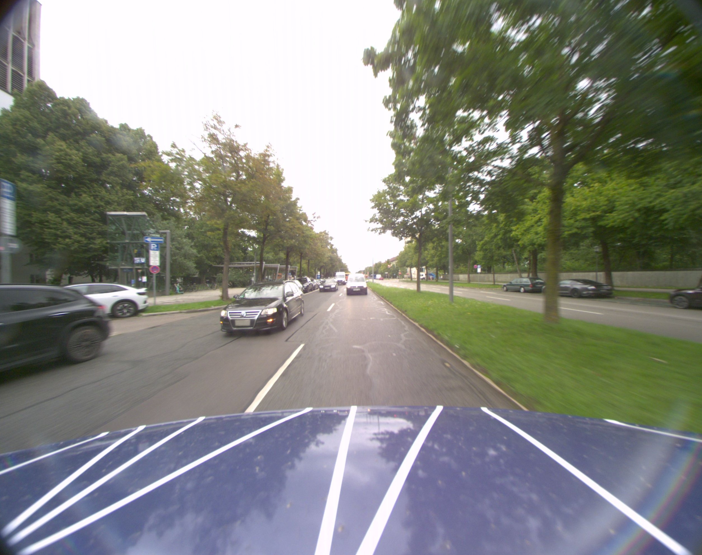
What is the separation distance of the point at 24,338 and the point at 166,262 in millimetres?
20891

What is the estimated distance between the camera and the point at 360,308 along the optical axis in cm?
1292

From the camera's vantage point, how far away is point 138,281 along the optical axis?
2046 centimetres

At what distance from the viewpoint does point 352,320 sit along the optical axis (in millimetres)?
9474

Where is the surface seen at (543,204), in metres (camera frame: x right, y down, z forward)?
(18.01, -6.79, 23.47)

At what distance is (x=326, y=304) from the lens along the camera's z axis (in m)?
15.2

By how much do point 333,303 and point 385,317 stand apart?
614 cm

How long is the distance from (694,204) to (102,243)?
40.6 m

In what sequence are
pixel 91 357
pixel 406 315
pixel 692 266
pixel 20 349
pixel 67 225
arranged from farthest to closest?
pixel 692 266, pixel 67 225, pixel 406 315, pixel 91 357, pixel 20 349

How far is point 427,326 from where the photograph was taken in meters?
7.29

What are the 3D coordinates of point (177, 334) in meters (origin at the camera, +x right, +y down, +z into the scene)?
(-5.56, 1.83, 8.24)

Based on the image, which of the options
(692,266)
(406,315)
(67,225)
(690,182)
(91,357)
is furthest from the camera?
(692,266)

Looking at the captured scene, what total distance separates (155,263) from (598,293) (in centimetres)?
3326

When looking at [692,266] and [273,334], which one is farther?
[692,266]

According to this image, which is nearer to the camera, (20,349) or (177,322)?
(20,349)

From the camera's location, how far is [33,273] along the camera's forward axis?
28965 millimetres

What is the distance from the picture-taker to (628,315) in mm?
10224

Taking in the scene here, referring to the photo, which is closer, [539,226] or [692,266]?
[539,226]

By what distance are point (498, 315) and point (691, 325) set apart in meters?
5.95

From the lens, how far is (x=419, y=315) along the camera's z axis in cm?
928

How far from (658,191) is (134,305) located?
27.1 m

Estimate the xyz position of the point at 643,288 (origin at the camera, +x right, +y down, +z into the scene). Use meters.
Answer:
(25.97, 0.97, 22.10)

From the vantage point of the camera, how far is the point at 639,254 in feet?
91.1
